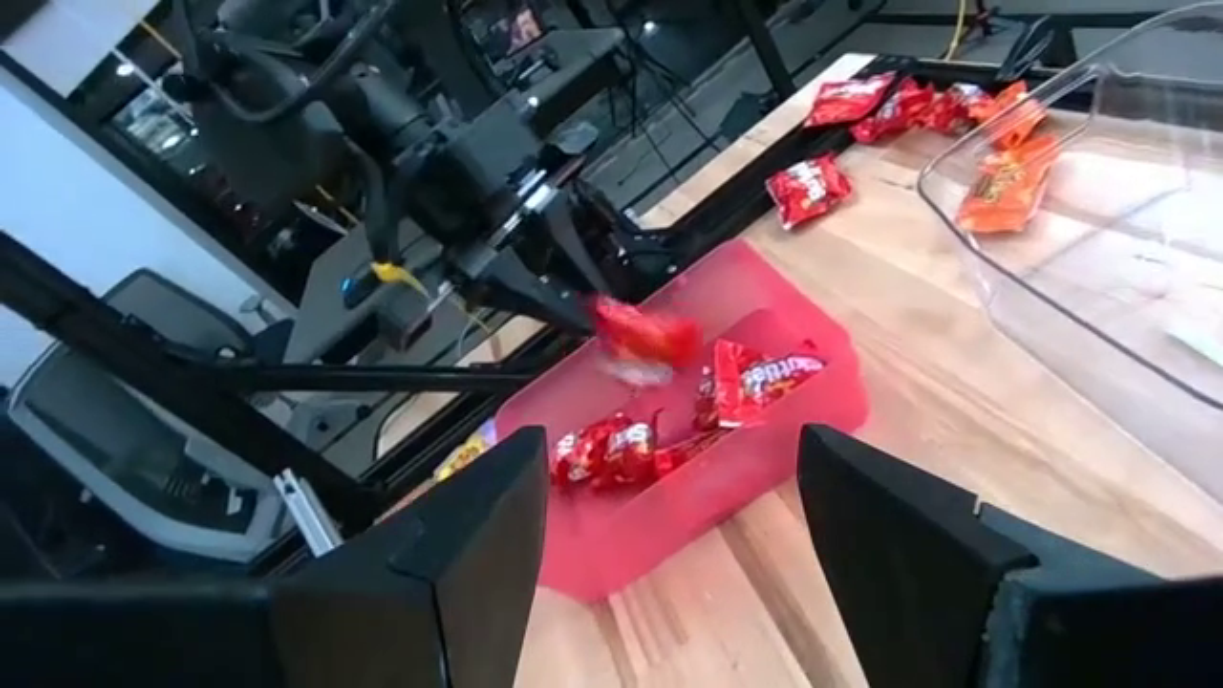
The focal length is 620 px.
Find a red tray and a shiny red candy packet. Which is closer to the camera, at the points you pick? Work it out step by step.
Red tray: at (618, 532), depth ≈ 38.2 cm
Shiny red candy packet: at (809, 188), depth ≈ 58.0 cm
Comparison: 38.2 < 58.0
Answer: red tray
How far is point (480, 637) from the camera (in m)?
0.07
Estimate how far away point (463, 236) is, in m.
0.35
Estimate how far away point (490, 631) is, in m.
0.07
